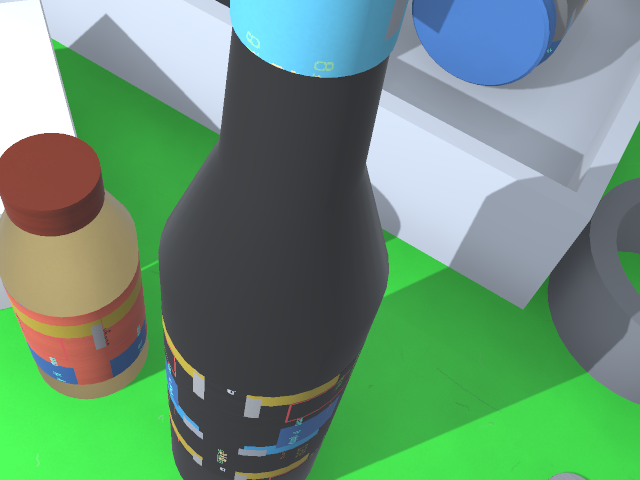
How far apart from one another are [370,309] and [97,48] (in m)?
0.283

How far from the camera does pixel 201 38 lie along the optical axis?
0.350 metres

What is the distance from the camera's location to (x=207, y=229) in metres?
0.163

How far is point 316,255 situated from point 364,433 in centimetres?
17.3

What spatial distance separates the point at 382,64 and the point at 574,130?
33.4 cm

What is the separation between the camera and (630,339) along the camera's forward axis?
313 millimetres

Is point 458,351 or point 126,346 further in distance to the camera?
point 458,351

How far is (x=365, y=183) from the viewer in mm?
162

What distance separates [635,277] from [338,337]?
0.842 ft

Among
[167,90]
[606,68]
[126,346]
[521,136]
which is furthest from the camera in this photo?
[606,68]

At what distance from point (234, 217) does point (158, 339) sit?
0.183 metres

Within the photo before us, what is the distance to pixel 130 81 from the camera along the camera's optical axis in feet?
1.333

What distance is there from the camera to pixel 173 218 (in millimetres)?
182

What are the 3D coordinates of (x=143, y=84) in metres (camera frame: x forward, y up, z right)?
(0.402, 0.084, -0.096)

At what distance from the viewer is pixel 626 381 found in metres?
0.330

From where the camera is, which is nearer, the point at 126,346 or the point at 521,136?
the point at 126,346

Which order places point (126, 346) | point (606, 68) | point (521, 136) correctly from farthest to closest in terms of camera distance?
point (606, 68) → point (521, 136) → point (126, 346)

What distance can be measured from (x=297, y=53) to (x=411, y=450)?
0.756 feet

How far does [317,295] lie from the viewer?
0.546 feet

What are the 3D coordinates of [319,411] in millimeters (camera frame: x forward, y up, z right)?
(218, -51, 0)

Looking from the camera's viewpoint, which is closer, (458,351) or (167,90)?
(458,351)

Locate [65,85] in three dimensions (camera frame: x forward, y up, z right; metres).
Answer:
(0.400, 0.084, -0.138)

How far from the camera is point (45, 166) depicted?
0.724ft
